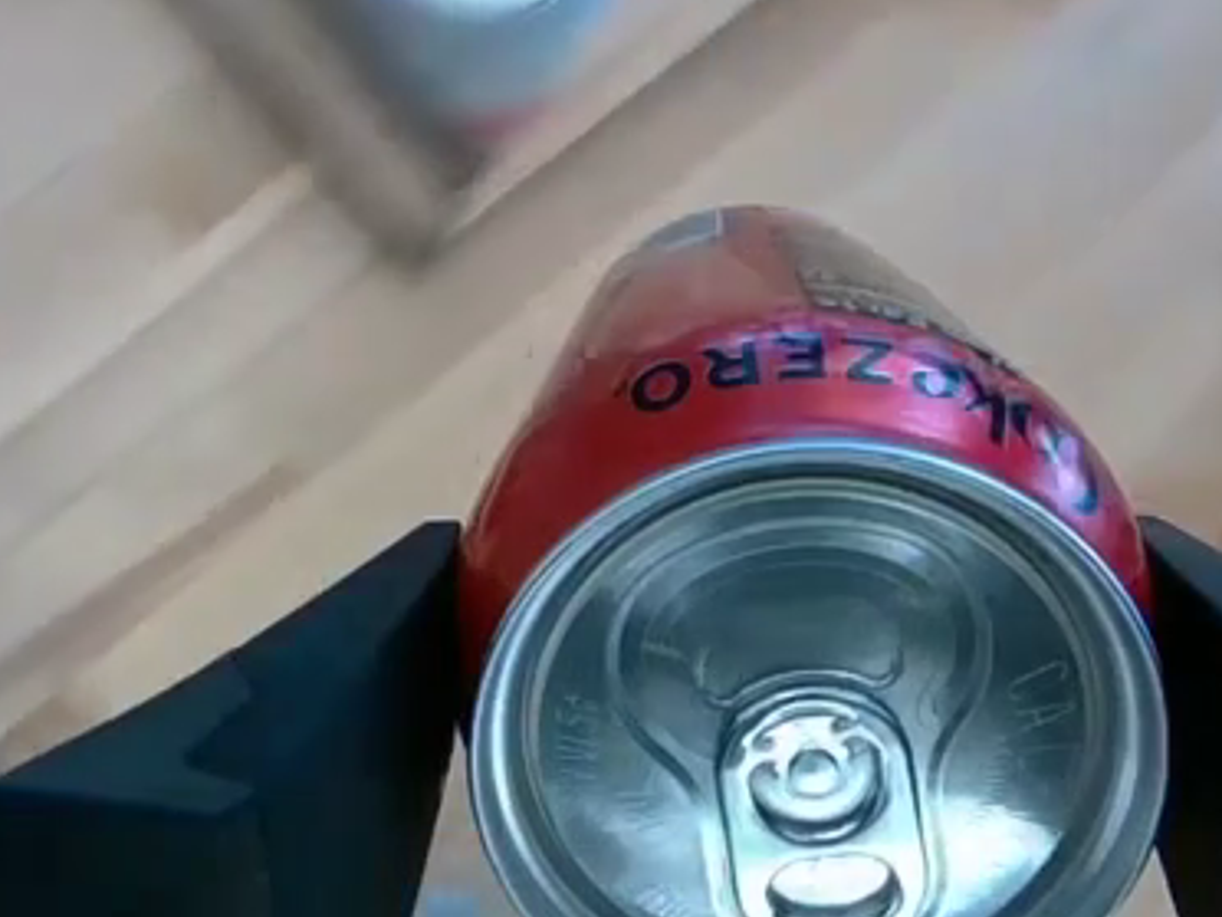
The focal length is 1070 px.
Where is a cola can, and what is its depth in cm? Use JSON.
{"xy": [816, 728], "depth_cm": 8.2}
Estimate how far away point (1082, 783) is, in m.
0.082
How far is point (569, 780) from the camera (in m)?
0.083
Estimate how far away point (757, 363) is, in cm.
8.2
